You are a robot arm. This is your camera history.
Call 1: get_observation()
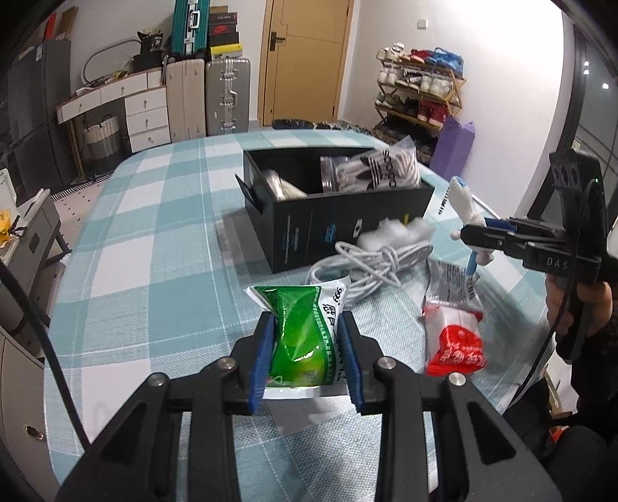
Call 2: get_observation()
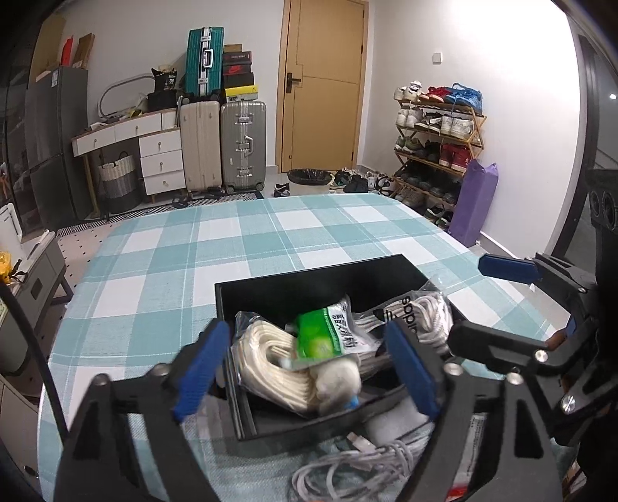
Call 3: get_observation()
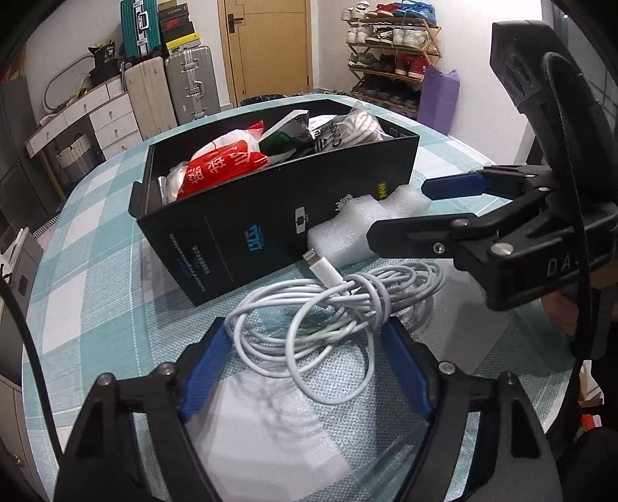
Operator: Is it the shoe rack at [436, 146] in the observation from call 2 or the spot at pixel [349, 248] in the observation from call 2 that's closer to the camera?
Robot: the spot at pixel [349, 248] in the observation from call 2
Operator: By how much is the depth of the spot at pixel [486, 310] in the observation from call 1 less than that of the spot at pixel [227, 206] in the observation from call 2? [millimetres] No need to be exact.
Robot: 279 millimeters
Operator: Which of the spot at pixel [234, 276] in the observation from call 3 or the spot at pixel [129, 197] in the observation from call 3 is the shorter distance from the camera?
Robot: the spot at pixel [234, 276] in the observation from call 3
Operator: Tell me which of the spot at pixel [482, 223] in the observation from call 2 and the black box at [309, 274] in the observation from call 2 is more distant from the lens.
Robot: the spot at pixel [482, 223] in the observation from call 2
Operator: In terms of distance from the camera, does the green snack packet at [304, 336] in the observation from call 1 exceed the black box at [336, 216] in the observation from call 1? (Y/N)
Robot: N
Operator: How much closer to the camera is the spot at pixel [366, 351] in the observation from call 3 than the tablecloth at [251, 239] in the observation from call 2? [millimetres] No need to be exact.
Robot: 250 millimeters
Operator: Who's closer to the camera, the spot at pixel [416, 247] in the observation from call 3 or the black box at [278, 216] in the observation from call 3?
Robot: the spot at pixel [416, 247] in the observation from call 3
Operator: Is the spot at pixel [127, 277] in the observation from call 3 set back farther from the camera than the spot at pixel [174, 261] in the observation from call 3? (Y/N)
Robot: Y
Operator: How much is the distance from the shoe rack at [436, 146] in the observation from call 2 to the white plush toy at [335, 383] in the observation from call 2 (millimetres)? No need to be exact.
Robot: 1701 millimeters
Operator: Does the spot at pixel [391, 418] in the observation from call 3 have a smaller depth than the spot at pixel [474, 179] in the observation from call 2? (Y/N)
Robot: Y
